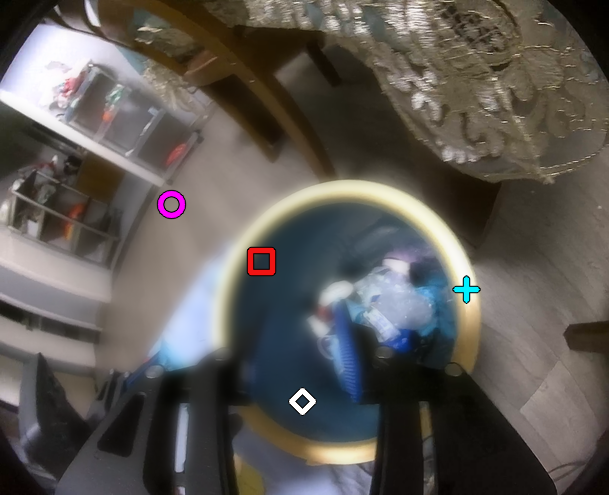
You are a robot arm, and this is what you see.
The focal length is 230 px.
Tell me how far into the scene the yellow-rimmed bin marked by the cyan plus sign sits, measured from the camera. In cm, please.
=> The depth is 13.1 cm.
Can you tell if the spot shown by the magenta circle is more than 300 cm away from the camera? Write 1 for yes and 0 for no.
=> 0
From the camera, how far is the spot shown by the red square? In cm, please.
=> It's 27.5 cm away.
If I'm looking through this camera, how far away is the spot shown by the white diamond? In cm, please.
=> 24.4 cm or so.
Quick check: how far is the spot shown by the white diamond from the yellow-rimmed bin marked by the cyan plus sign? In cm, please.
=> Roughly 22.4 cm.
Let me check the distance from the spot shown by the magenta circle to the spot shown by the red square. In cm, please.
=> Best guess: 107.2 cm.
